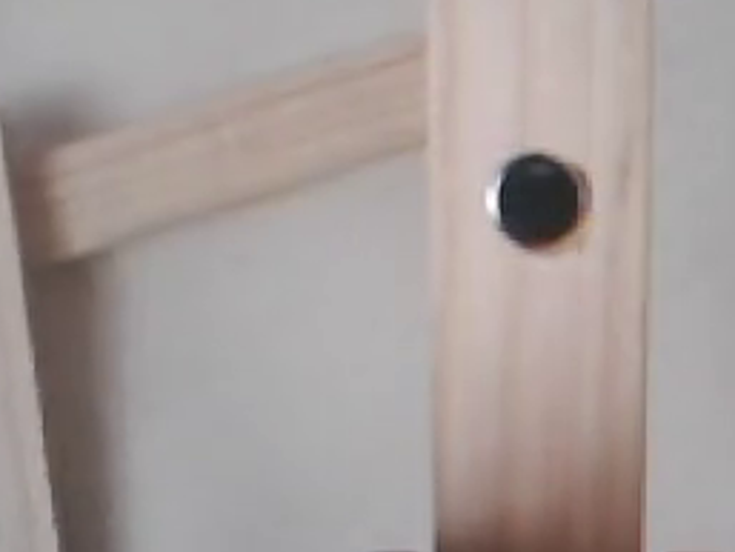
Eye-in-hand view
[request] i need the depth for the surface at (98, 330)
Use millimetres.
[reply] It's roughly 241mm from the lens.
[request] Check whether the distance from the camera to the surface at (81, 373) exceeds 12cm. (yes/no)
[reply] yes
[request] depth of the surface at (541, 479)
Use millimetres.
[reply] About 103mm.
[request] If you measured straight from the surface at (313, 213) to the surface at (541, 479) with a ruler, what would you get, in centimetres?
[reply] Straight line: 14.6cm.
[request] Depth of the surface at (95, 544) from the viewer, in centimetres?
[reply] I'd estimate 23.5cm.
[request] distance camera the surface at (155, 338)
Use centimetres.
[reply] Roughly 24.1cm from the viewpoint.
